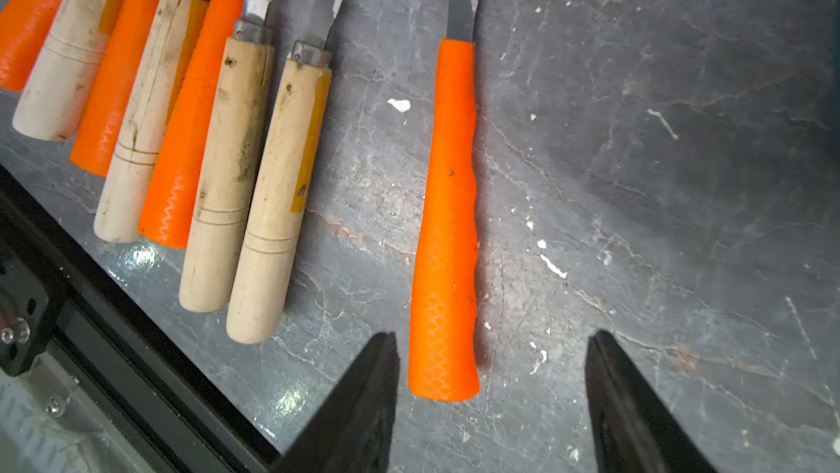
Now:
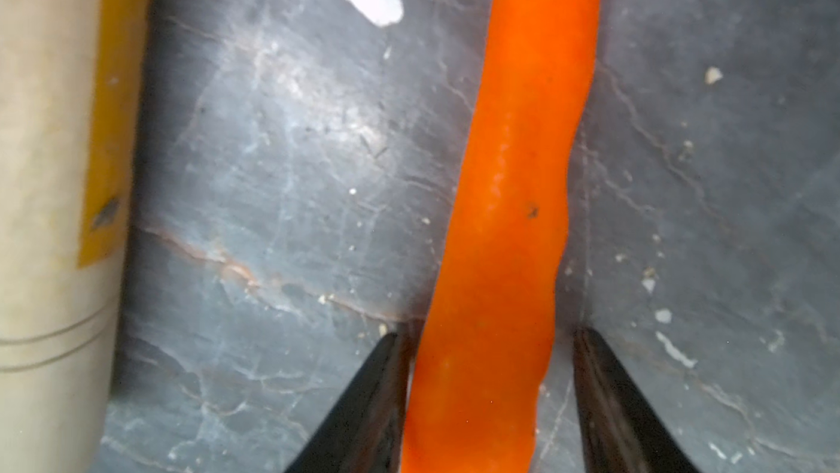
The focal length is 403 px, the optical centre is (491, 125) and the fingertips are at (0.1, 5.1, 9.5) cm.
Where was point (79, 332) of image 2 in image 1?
[286, 244]
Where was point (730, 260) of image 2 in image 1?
[566, 207]
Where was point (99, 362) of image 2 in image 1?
[289, 263]
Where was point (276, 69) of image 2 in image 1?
[364, 133]
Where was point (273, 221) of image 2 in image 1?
[361, 202]
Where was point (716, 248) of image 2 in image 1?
[557, 201]
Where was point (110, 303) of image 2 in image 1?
[295, 237]
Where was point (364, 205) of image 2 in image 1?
[397, 191]
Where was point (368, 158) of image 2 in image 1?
[399, 168]
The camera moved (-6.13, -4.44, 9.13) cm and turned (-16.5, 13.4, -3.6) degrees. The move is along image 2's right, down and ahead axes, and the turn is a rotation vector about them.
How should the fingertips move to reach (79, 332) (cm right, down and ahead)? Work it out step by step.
In image 1: (286, 244)
Lens distortion: small
With the camera's turn undone = (286, 244) rotated by (16.5, -13.4, 3.6) degrees = (156, 116)
Parallax in y = 116 - 332 = -216 px
Pixels from centre = 116 - 125 = -9 px
Depth = (focal length × move down - pixels from centre × move ahead) / parallax = (403 × (-4.44) - (-9) × 9.13) / (-216) = (-1789.32 - (-82.17)) / (-216) = -1707.15 / (-216) = 7.9 cm
Right of the camera ≈ -8.1 cm
Down from the camera ≈ 3.8 cm
Offset = (right, down, depth) - fingertips = (-8.1, 3.8, 7.9) - (0.1, 5.1, 9.5) = (-8.2, -1.3, -1.6) cm
Would closing now pinch that exact spot? no
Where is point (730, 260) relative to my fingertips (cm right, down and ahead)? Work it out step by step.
In image 1: (566, 207)
Lens distortion: small
With the camera's turn undone = (566, 207) rotated by (16.5, -13.4, 3.6) degrees = (468, 90)
Parallax in x = 468 - 730 = -262 px
Pixels from centre = 468 - 491 = -23 px
Depth = (focal length × move right - pixels from centre × move ahead) / parallax = (403 × (-6.13) - (-23) × 9.13) / (-262) = (-2470.39 - (-209.99)) / (-262) = -2260.4 / (-262) = 8.6 cm
Right of the camera ≈ 5.1 cm
Down from the camera ≈ 2.7 cm
Offset = (right, down, depth) - fingertips = (5.1, 2.7, 8.6) - (0.1, 5.1, 9.5) = (5.0, -2.4, -0.9) cm
Would closing now pinch that exact spot? no
